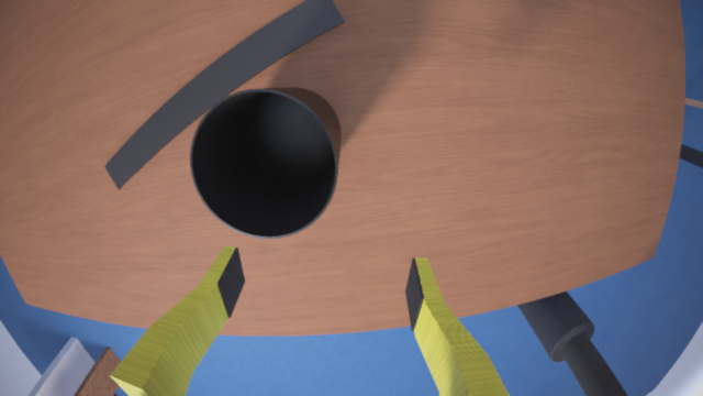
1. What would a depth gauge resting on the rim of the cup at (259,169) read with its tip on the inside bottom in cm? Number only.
9.9
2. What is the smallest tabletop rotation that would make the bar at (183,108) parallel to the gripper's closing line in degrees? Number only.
32
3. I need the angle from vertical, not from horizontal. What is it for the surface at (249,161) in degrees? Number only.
2
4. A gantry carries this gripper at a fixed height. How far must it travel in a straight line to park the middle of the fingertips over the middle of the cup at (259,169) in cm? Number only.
5.2
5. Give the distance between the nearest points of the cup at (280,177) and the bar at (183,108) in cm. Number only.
2.0
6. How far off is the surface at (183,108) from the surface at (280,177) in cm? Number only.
11.0
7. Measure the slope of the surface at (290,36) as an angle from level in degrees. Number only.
0
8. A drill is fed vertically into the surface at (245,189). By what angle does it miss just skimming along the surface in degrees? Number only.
0
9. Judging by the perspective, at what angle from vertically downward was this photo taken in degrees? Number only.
22
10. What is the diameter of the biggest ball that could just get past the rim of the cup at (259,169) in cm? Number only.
8.0
